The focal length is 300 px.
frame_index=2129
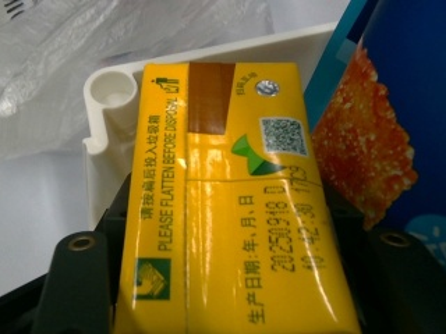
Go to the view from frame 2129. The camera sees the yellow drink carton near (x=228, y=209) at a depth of 70 millimetres.
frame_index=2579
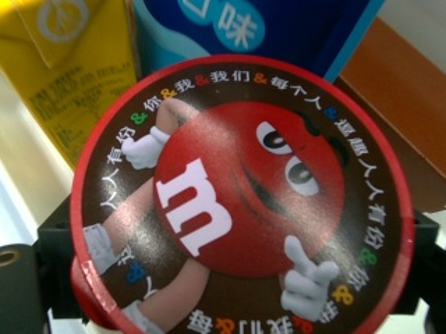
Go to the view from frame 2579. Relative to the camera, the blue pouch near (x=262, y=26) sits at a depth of 79 millimetres.
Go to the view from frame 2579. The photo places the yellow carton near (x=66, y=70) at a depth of 93 millimetres.
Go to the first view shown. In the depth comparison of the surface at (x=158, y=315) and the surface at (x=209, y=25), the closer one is the surface at (x=158, y=315).
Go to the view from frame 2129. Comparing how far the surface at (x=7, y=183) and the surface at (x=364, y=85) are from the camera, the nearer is the surface at (x=364, y=85).
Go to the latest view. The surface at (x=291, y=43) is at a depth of 77 millimetres.
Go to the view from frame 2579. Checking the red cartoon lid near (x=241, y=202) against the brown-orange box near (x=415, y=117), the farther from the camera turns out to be the brown-orange box.
